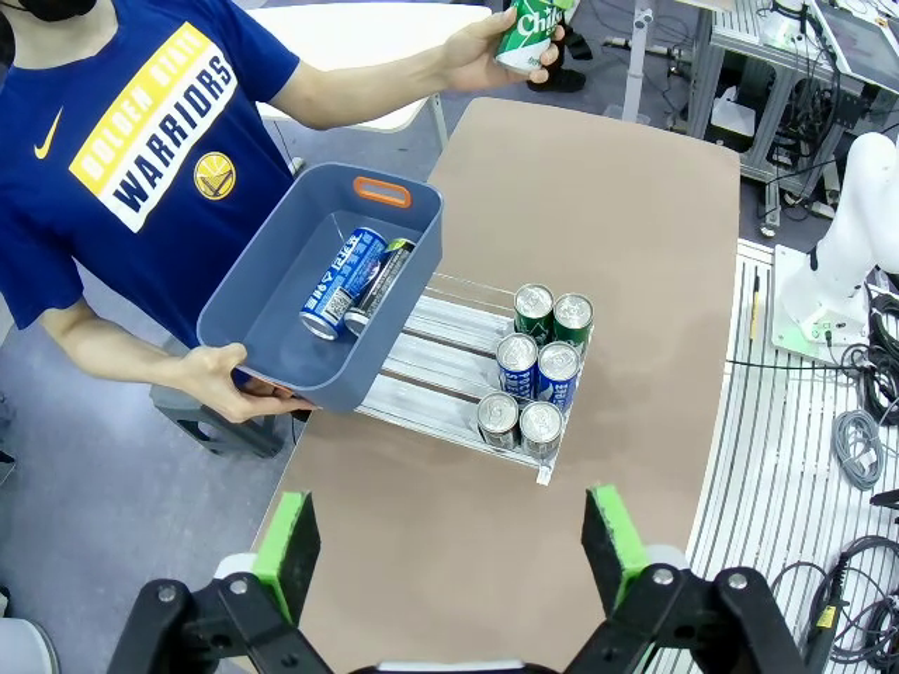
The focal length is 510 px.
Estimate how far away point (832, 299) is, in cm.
74.5
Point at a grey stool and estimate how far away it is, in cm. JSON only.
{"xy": [254, 435], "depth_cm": 156.1}
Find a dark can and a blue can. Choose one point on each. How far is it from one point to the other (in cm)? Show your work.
Dark can: pixel (516, 351), depth ≈ 61.7 cm
Blue can: pixel (354, 267), depth ≈ 56.3 cm
Offset across the image ≈ 21.2 cm
Depth offset = 61.7 - 56.3 = 5.4 cm
Total distance = sqrt(offset across the image^2 + depth offset^2) = sqrt(21.2^2 + 5.4^2) = 21.9 cm
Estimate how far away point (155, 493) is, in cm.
168.0
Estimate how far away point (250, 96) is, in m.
0.65
